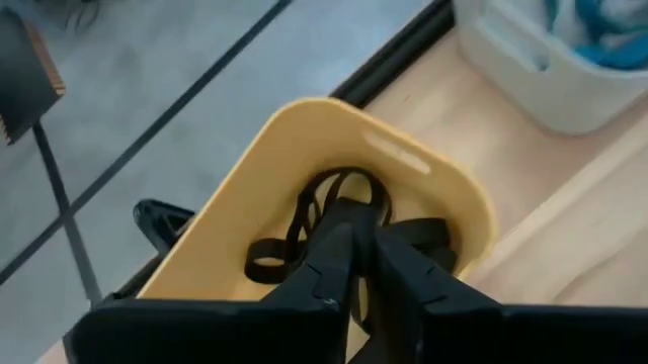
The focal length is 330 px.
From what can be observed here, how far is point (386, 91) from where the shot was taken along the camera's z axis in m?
0.27

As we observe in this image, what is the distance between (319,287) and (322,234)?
13.5cm

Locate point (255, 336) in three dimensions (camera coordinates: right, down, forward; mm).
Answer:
(-8, 16, 35)

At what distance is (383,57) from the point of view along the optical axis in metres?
0.26

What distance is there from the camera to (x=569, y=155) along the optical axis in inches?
8.27

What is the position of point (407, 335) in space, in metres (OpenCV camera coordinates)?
(0.016, 0.029, 0.064)

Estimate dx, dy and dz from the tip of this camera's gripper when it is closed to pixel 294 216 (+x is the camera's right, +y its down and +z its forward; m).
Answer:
(-0.032, 0.002, 0.109)

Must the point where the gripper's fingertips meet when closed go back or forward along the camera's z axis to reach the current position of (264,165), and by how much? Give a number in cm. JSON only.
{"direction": "forward", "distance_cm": 9.5}

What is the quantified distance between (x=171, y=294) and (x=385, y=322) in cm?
17.1

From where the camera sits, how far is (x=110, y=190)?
5.042ft

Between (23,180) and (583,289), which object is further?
(23,180)

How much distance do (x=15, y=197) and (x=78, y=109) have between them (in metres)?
0.58

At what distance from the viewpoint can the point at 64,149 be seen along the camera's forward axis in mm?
1758

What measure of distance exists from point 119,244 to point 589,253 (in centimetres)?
162.4

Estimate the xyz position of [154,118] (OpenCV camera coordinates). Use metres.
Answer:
(-0.843, -0.326, 1.592)

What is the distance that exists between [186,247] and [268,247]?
0.167ft

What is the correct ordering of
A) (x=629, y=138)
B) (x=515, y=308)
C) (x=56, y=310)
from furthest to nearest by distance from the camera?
1. (x=56, y=310)
2. (x=629, y=138)
3. (x=515, y=308)

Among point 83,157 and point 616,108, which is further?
point 83,157

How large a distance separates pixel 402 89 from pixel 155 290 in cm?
22.5

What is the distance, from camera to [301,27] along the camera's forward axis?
1473 millimetres

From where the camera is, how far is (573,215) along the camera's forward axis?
199 millimetres

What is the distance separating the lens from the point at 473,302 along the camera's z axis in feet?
0.20

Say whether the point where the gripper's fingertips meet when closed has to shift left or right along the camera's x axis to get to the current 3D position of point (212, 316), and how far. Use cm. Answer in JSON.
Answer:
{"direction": "left", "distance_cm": 2.2}

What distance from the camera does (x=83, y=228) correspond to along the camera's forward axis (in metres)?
1.52

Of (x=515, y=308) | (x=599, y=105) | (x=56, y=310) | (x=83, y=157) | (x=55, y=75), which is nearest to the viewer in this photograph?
(x=515, y=308)

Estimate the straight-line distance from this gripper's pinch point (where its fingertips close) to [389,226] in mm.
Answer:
86

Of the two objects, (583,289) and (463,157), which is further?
(463,157)
